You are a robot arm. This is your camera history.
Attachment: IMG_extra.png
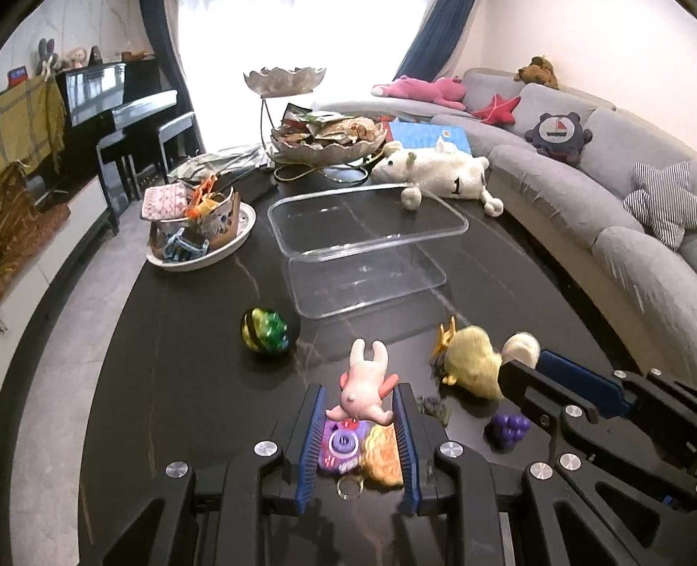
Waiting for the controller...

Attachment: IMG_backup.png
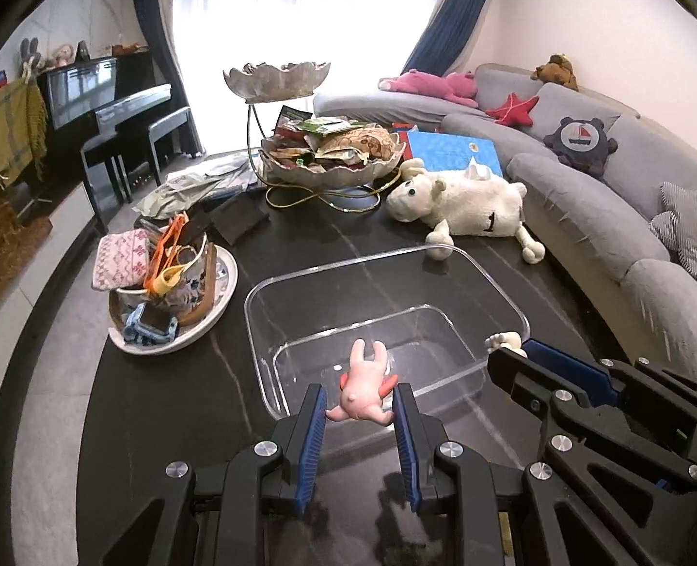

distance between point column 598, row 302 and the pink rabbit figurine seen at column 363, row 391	1040 millimetres
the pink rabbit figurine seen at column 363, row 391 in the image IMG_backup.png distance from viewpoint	111 millimetres
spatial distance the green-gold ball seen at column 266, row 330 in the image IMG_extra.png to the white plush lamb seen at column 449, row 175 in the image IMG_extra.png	524 millimetres
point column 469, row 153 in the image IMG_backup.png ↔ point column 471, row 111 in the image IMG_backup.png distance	1522 millimetres
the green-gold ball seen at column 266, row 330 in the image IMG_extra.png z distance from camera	274 millimetres
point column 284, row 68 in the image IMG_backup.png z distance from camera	373 millimetres
